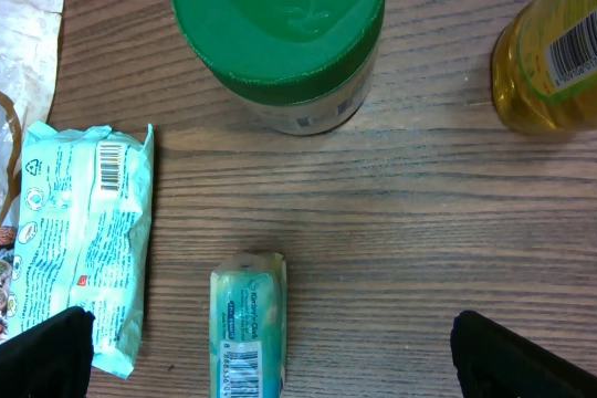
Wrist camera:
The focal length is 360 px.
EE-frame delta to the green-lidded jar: 0 centimetres right, 7 centimetres up and 4 centimetres forward
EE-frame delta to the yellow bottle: 10 centimetres right, 6 centimetres up and 6 centimetres forward
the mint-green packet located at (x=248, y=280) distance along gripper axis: 4 centimetres
